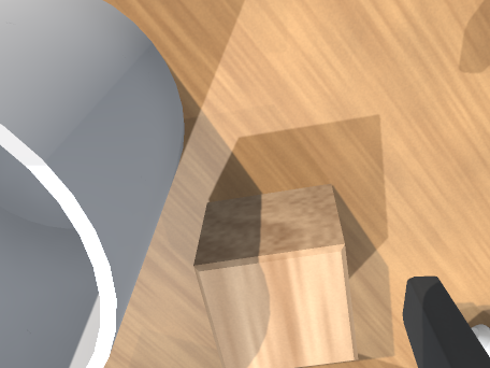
1. Relative to the gripper's current aim, how far over and up or down is the spot at pixel (x=321, y=19)?
0.040 m right / 0.051 m up.
2. Determine whether the mug at (x=3, y=223) or the block at (x=276, y=281) is closer to the gripper's fingertip.
The block.
3. By how much should the gripper move forward to bring its tips level with the spot at pixel (x=321, y=19)?
0.073 m.
4. What's the lateral misalignment of the spot at pixel (x=159, y=5) relative to the jaws?
0.008 m left.
5. Advance the TCP 0.1 m along its approach direction: would it remain short of the spot at pixel (x=159, y=5)?
Nope.
6. wrist camera: gripper needs up or down to point at the spot at pixel (x=159, y=5)?
Up.
